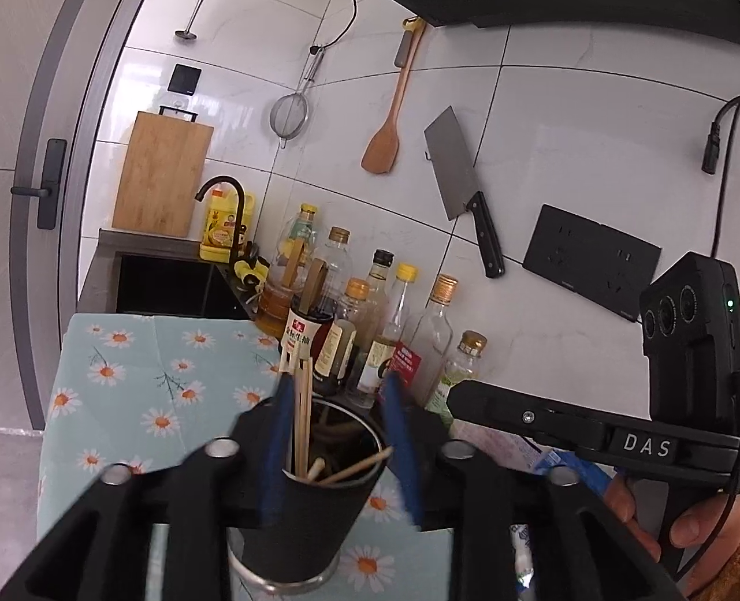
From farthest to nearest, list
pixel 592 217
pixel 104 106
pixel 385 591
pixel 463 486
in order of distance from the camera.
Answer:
pixel 104 106 > pixel 592 217 > pixel 385 591 > pixel 463 486

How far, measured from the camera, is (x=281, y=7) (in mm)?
857

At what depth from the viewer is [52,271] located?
801 mm

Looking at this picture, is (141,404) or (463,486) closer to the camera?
(463,486)

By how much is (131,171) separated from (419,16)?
0.872 m

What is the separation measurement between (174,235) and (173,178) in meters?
0.183

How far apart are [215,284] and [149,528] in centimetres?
104.3

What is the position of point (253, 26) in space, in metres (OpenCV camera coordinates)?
(-0.351, -0.873, 0.845)

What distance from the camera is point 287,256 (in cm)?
75.4

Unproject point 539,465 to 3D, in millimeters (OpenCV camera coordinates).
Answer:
(197, 188, 345)

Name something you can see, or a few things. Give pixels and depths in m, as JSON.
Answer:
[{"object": "daisy-print cloth", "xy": [133, 369], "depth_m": 0.449}, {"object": "black utensil cup", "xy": [303, 525], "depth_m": 0.211}, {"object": "wooden spatula", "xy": [387, 138], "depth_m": 0.658}, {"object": "cleaver", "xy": [462, 196], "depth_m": 0.518}]

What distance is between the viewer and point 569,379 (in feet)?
1.274

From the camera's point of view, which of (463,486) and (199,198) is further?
(199,198)

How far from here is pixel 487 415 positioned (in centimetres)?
15.1

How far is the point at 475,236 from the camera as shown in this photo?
51.2 cm

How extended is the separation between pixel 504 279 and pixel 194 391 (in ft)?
1.552

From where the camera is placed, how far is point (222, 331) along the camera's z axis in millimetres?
668

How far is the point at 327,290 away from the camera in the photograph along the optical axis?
629 mm
